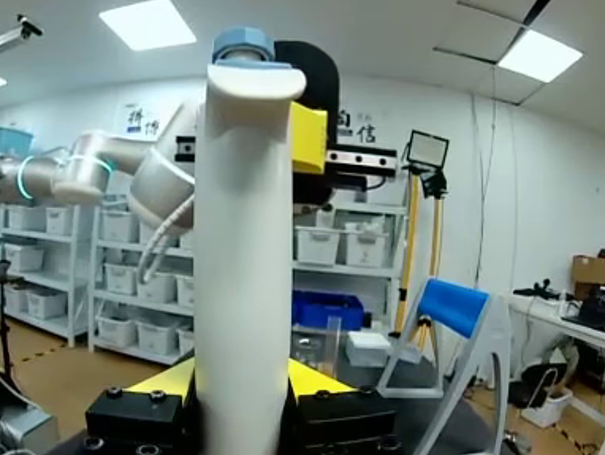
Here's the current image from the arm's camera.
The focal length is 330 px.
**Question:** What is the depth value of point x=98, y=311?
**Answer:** about 2.41 m

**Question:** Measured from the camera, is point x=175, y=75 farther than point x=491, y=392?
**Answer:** yes

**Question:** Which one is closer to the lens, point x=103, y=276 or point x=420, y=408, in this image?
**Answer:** point x=420, y=408

